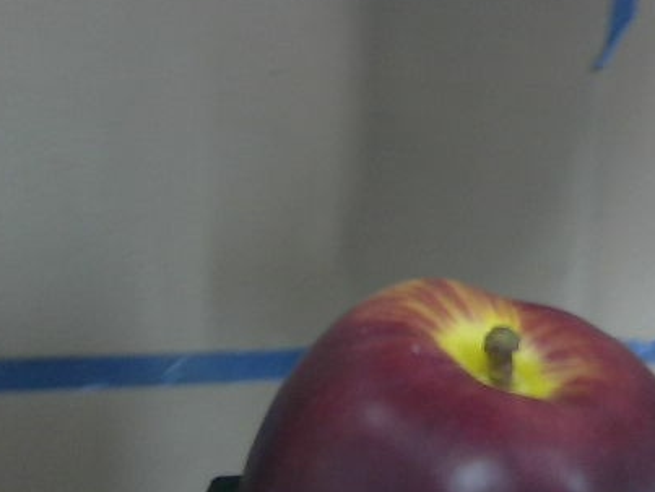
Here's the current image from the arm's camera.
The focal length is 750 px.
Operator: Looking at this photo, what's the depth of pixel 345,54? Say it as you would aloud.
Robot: nine inches
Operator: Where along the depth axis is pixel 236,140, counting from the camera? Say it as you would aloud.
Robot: nine inches
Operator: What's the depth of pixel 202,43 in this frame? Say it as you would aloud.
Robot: nine inches
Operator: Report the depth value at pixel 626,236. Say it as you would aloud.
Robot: ten inches
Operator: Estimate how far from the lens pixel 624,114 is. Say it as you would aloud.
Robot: ten inches
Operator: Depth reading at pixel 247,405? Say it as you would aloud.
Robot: nine inches
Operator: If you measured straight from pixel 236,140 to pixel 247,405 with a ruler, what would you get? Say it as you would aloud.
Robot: three inches
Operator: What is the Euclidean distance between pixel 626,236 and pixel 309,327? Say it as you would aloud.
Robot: five inches
